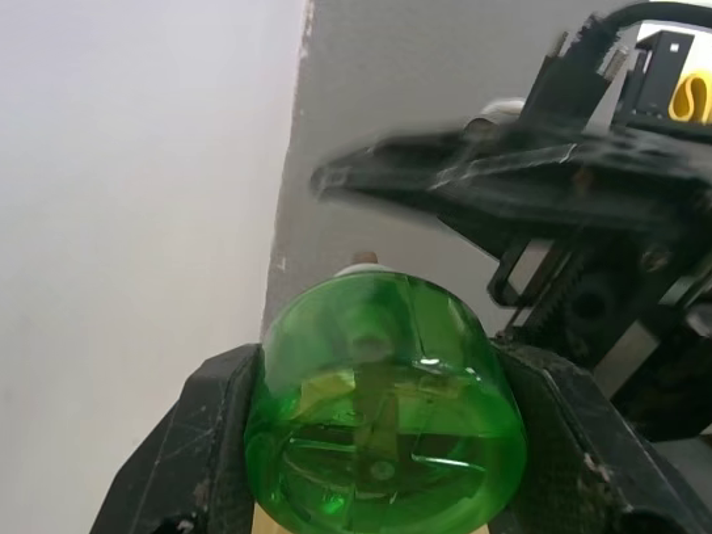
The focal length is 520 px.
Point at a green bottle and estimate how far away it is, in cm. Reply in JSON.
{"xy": [386, 449], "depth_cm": 7.7}
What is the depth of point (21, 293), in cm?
23.5
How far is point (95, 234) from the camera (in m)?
0.287
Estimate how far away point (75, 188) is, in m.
0.262
